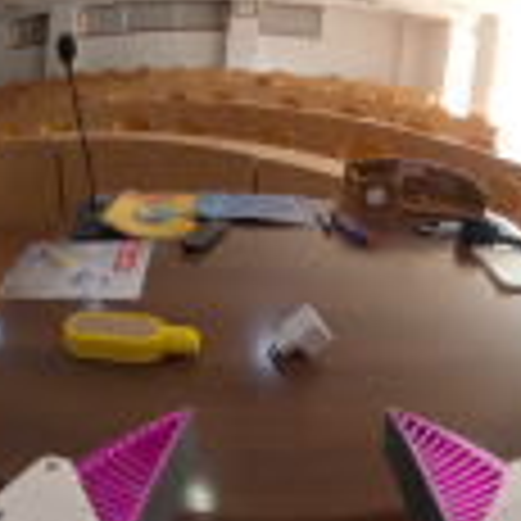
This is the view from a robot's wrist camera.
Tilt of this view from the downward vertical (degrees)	62°
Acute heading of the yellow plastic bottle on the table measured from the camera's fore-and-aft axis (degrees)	82°
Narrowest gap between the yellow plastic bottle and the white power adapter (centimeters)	9.7 centimeters
